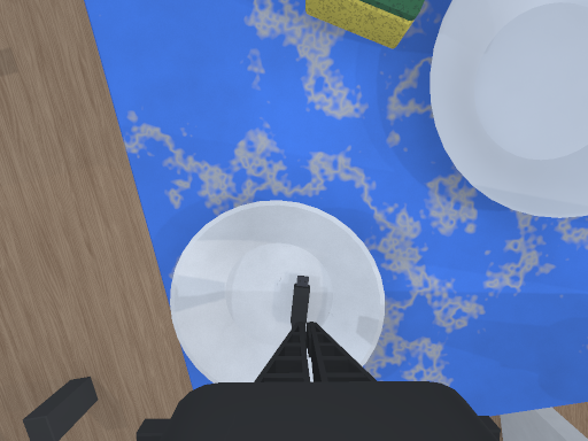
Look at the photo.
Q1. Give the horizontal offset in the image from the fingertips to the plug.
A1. Left by 0.002 m.

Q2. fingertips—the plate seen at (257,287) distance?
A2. 0.050 m.

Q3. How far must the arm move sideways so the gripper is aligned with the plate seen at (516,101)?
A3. Right by 0.135 m.

